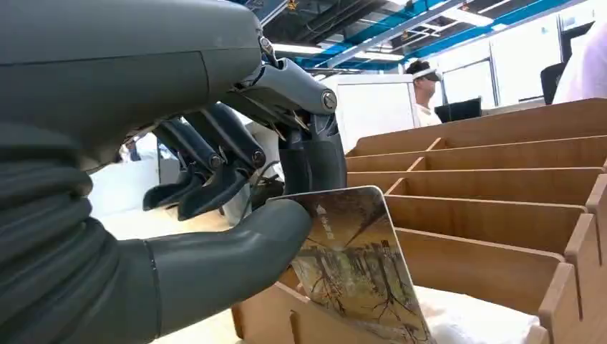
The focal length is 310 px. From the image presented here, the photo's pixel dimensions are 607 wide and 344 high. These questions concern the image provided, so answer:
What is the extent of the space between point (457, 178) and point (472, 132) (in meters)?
0.06

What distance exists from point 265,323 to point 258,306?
0.036 ft

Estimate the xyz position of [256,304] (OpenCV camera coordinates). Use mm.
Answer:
(-28, 80, 188)

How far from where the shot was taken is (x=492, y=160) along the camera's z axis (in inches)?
6.82

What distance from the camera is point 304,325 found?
0.14 meters

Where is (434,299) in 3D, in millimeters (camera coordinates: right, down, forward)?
(49, 47, 115)

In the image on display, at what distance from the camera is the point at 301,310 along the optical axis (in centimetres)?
13.7

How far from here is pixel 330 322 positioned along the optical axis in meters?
0.12

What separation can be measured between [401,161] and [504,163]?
0.228ft

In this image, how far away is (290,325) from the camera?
0.491 feet

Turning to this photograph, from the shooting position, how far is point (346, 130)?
1.871 ft

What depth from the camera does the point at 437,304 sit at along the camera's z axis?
112 millimetres

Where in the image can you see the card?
(355, 266)

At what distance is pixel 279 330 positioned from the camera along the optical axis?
0.16 meters
